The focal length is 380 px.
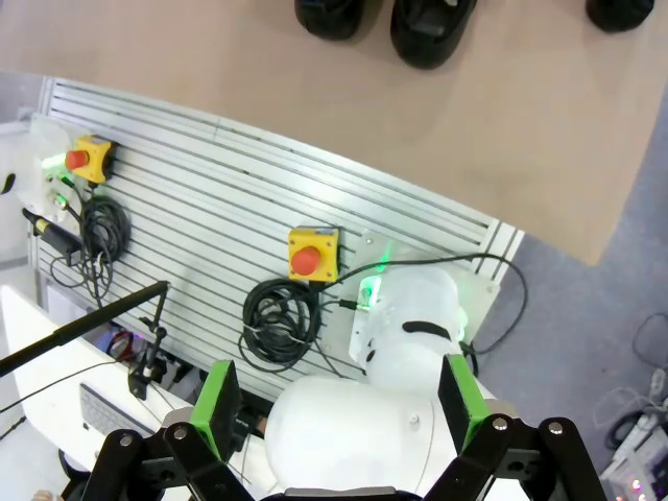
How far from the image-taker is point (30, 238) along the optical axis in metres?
0.763

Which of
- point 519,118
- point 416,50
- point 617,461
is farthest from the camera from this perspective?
point 617,461

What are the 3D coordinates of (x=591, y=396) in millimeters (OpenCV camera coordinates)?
(1189, 640, 1390)

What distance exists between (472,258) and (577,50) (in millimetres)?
353

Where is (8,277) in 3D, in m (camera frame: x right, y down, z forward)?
(-1.635, 0.096, 1.394)

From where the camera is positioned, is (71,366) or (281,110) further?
(71,366)

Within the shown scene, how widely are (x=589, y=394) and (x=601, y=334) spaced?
1.048ft

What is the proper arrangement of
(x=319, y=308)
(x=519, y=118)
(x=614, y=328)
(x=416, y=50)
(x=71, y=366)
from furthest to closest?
(x=614, y=328), (x=71, y=366), (x=319, y=308), (x=519, y=118), (x=416, y=50)

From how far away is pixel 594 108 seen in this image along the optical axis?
14.01 inches

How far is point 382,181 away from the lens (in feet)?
1.891

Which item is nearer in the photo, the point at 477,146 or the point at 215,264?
the point at 477,146

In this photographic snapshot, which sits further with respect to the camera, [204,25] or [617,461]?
[617,461]

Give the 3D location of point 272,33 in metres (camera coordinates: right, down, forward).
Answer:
(-0.075, -0.274, 0.404)

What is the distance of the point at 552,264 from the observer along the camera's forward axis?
4.136ft

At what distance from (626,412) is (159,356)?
2.035 metres

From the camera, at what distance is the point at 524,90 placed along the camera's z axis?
0.371m

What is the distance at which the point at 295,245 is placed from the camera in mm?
570

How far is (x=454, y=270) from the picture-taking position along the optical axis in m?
0.580

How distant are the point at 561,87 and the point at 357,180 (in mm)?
331

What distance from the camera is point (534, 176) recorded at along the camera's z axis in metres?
0.401

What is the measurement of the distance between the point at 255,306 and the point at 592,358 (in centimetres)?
147.1

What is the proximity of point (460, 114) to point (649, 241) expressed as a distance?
1345 mm

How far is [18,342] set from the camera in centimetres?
78.0
